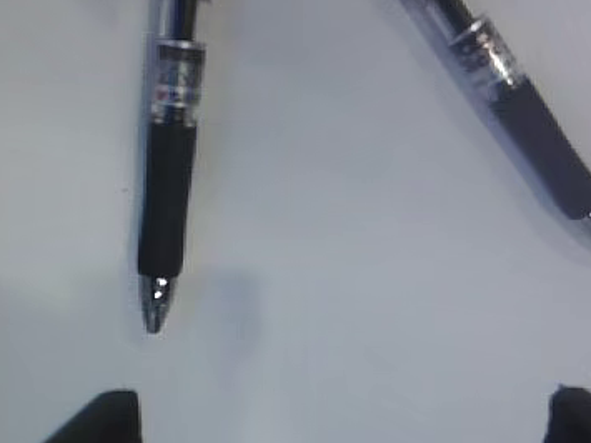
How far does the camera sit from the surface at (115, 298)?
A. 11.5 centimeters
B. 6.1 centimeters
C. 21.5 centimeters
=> C
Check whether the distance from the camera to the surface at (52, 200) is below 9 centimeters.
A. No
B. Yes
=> A
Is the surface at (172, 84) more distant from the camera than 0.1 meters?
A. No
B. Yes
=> B
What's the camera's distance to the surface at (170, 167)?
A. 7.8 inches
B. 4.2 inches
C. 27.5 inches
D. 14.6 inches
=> A
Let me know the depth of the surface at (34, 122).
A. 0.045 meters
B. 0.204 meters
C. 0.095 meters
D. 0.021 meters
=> B
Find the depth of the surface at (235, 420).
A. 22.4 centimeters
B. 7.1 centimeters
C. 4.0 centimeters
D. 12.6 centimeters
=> A
